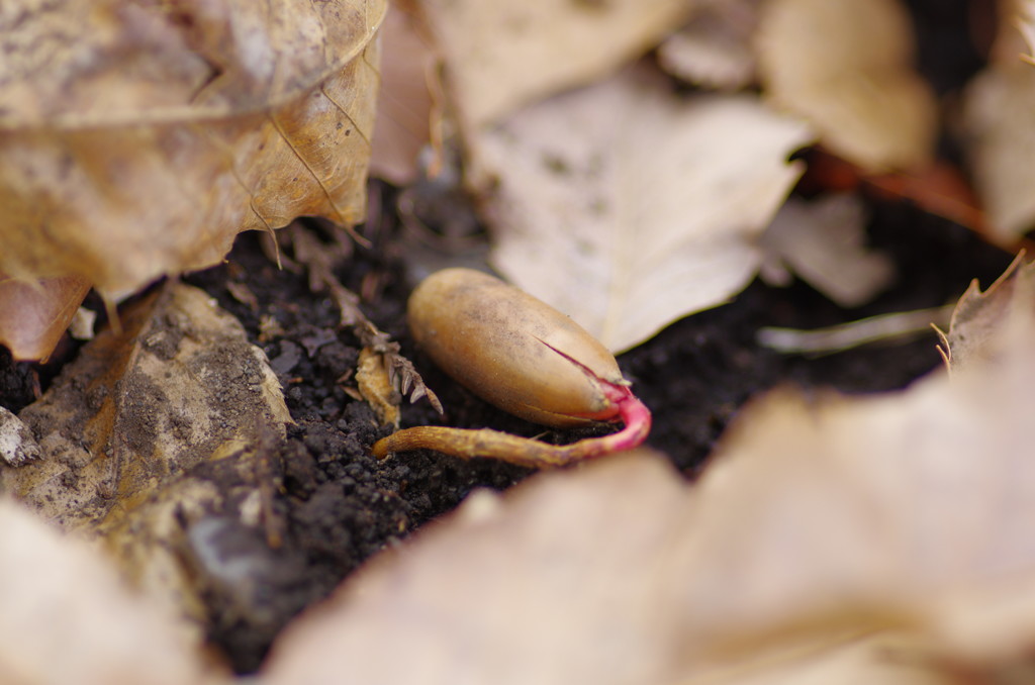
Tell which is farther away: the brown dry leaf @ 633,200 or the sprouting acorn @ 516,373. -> the brown dry leaf
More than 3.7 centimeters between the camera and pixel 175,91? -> yes
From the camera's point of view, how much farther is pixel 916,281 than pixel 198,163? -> 5.1 centimeters
